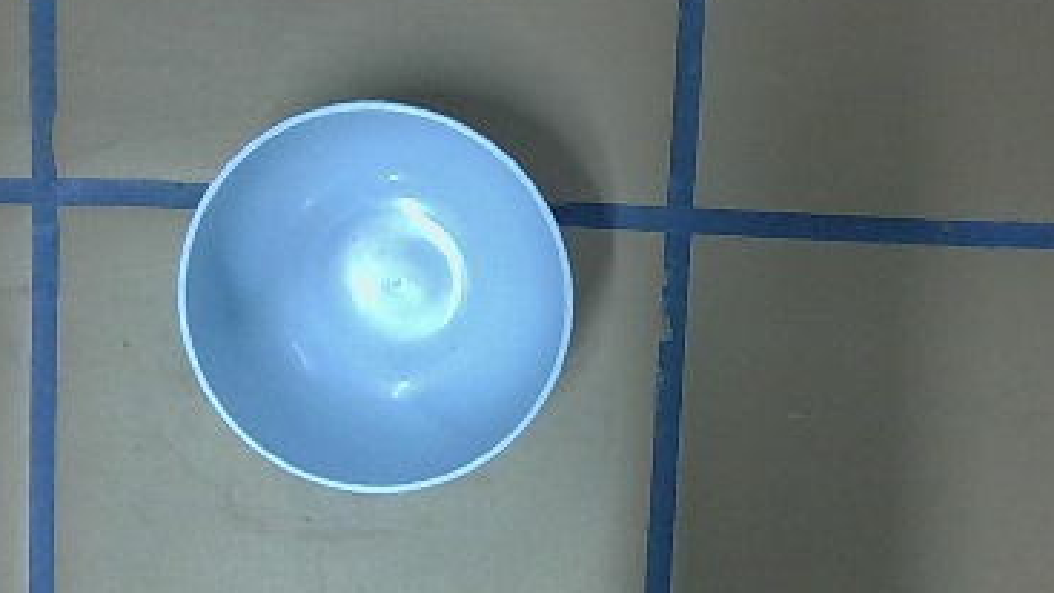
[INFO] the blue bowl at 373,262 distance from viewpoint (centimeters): 50.4
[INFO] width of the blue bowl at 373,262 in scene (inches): 5.3
